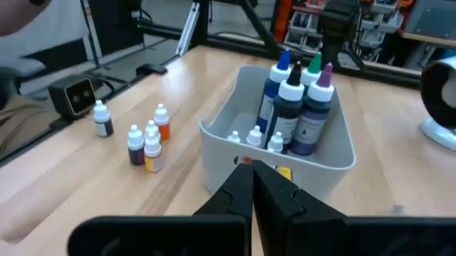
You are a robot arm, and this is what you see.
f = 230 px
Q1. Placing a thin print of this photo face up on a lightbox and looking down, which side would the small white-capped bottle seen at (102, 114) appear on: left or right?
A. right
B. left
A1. B.

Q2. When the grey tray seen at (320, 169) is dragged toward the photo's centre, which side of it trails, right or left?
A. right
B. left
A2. A.

